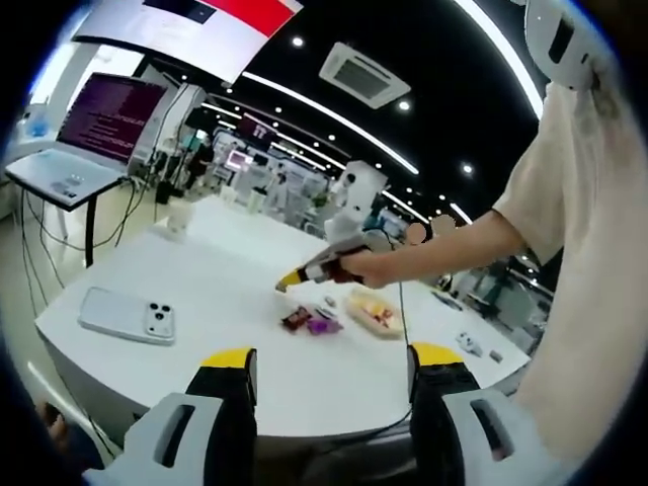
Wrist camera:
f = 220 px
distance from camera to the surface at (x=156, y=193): 247.8 centimeters
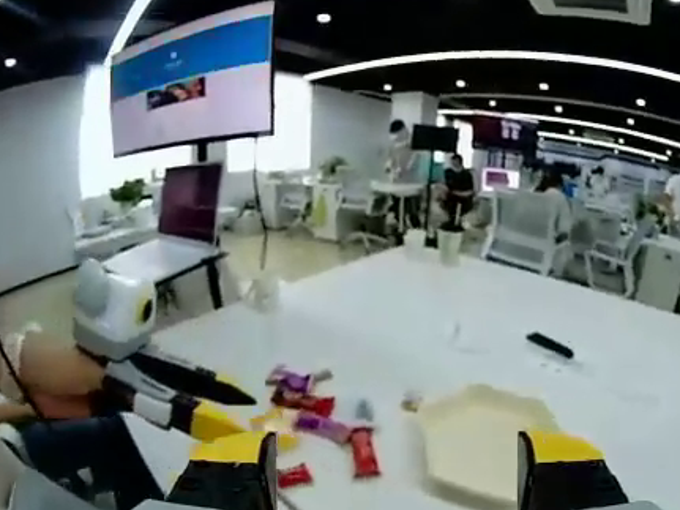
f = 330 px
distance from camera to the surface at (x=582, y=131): 449.7 centimeters
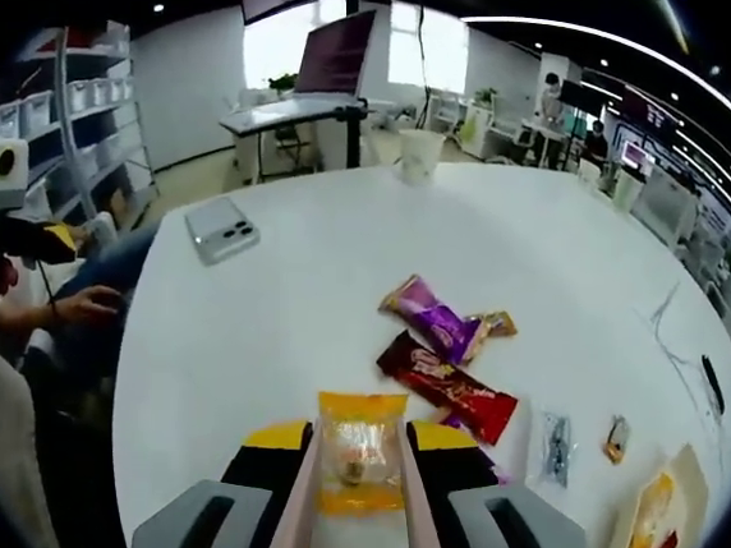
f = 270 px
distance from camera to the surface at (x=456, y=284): 23.9 centimeters
